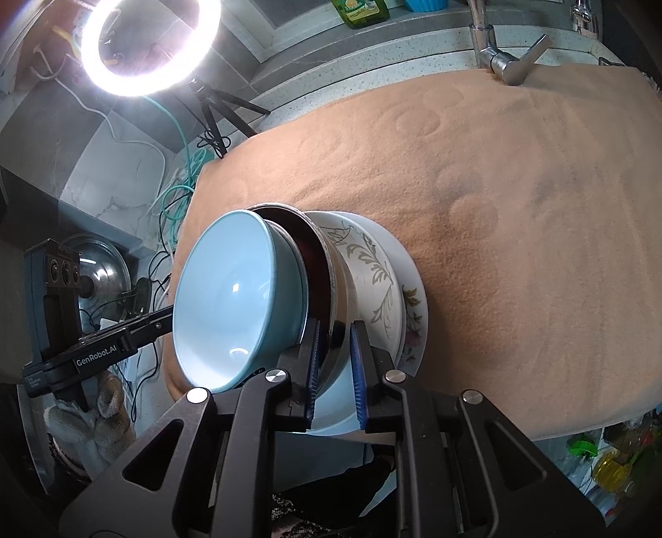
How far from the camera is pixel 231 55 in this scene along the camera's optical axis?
1.257 ft

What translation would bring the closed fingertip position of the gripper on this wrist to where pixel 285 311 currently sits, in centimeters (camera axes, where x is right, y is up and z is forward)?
(-2.2, 1.5, -2.0)

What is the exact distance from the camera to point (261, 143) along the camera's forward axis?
1.283 feet

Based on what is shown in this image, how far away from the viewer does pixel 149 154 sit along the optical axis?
541 mm

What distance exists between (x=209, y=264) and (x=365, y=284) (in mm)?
116

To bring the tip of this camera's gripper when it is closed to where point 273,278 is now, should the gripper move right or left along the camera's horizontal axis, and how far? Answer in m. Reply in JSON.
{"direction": "left", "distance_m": 0.026}

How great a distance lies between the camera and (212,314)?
15.8 cm

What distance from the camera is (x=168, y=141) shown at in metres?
0.57

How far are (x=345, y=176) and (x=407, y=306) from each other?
0.17 meters

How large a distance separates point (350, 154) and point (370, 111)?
8.0 centimetres

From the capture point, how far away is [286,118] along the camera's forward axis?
0.45 m

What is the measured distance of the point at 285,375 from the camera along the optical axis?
78 millimetres

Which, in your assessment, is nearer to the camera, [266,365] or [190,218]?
[266,365]

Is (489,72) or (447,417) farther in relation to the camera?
(489,72)

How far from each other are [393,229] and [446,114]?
16.1 centimetres

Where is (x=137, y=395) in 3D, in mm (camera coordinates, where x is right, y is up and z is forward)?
(-479, -327, 425)

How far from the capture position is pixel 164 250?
1.727 feet

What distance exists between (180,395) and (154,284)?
0.32 m

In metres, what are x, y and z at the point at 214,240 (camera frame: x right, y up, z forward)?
(-0.079, 0.015, 0.160)

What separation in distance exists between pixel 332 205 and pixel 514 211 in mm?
184

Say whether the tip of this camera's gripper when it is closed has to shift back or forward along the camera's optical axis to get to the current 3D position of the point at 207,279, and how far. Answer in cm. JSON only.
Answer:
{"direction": "forward", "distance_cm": 3.6}

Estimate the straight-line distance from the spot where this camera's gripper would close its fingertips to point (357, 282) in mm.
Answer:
75

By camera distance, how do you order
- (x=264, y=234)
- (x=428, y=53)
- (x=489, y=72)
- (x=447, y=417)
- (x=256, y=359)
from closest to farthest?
(x=447, y=417) → (x=256, y=359) → (x=264, y=234) → (x=489, y=72) → (x=428, y=53)

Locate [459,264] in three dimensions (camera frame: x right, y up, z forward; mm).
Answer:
(104, -2, 191)

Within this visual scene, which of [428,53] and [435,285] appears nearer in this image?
[435,285]

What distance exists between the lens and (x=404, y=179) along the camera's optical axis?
0.779 feet

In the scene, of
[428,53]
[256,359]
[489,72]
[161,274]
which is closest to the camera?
[256,359]
